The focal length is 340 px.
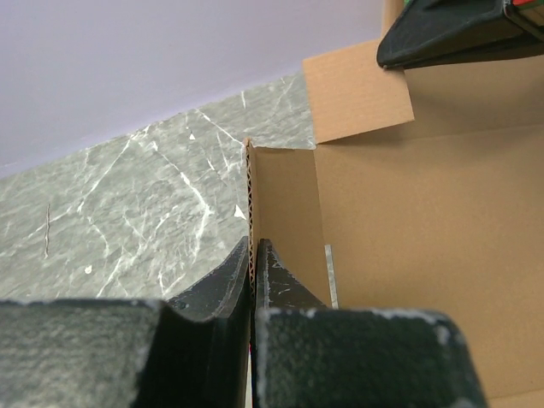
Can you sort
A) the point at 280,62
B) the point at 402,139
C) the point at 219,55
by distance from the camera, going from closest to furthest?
the point at 402,139 < the point at 219,55 < the point at 280,62

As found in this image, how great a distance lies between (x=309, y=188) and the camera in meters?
0.206

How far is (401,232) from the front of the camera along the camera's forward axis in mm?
218

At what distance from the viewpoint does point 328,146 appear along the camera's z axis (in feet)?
0.698

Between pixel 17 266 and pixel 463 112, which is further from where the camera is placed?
pixel 17 266

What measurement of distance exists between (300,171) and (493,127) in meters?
0.139

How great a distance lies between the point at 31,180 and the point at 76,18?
24.6 centimetres

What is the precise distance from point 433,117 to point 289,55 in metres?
0.482

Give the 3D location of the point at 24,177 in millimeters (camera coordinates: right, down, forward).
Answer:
(-385, -41, 513)

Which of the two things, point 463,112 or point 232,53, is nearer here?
point 463,112

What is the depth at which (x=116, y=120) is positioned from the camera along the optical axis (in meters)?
0.564

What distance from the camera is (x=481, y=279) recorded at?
218 mm

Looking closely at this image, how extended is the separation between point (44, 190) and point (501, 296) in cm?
55.5

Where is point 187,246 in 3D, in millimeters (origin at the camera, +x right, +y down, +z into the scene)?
(-93, 47, 369)

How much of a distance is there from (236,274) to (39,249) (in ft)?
1.322

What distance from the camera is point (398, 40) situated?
0.579ft

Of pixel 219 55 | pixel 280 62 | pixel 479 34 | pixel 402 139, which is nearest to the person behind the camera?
pixel 479 34

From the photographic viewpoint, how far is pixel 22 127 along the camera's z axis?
19.90 inches

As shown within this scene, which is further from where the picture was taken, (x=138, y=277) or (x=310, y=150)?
(x=138, y=277)

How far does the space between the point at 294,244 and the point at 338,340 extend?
160 millimetres

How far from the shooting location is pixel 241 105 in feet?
1.894

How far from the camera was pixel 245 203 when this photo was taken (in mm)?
406

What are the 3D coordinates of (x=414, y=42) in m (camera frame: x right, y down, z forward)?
(0.071, -0.081, 0.167)
